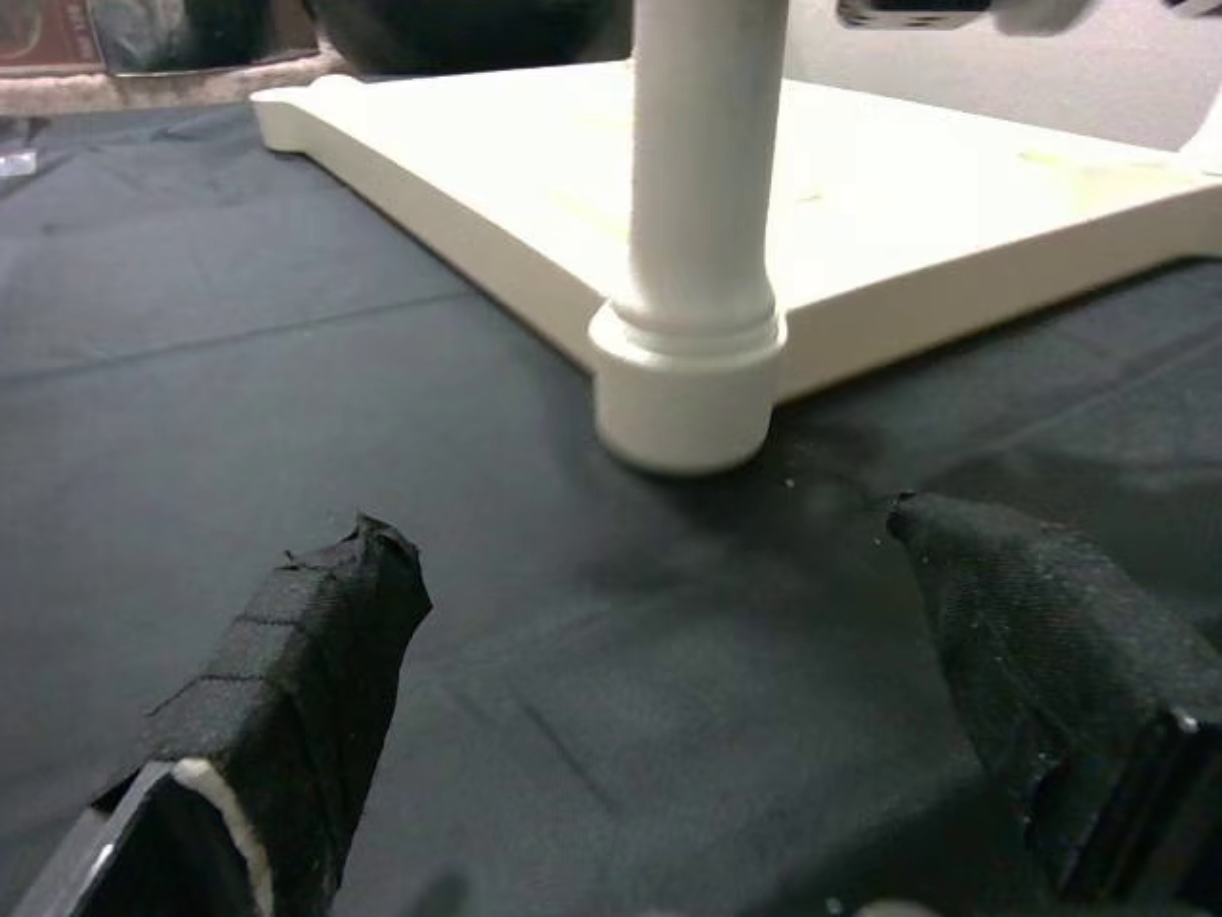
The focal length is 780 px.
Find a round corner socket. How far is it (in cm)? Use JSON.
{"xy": [680, 402], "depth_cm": 17.5}
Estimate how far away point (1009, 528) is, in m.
0.08
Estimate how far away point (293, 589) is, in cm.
7.8
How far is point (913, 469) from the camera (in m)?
0.21
